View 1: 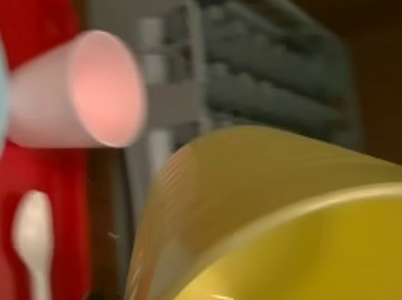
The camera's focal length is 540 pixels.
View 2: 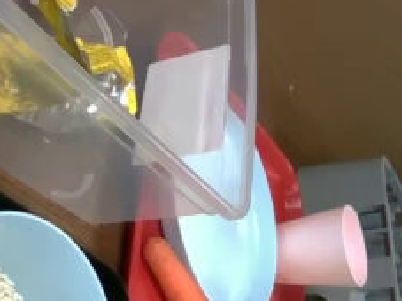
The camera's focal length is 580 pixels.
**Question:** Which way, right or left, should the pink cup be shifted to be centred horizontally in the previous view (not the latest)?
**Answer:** Right.

